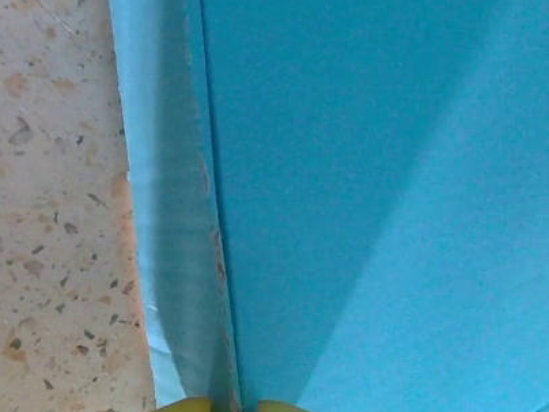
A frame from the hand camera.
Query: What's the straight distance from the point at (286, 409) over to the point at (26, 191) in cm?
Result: 6.0 cm
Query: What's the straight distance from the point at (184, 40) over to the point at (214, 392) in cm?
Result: 6.1 cm
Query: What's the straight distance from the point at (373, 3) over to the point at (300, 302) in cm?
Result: 6.5 cm
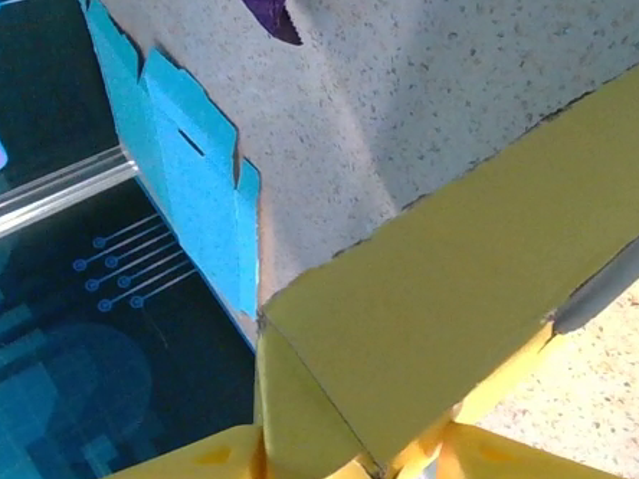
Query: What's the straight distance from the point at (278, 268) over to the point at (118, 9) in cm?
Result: 28.3 cm
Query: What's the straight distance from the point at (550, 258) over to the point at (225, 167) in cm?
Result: 38.6 cm
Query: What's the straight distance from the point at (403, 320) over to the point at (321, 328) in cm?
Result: 1.3 cm
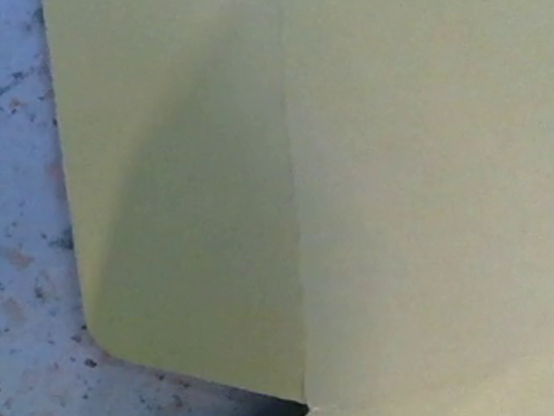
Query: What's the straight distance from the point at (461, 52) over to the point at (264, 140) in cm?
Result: 3.2 cm
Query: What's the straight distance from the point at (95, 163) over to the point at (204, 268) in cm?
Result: 1.9 cm
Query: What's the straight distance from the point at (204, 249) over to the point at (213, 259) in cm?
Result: 0.2 cm
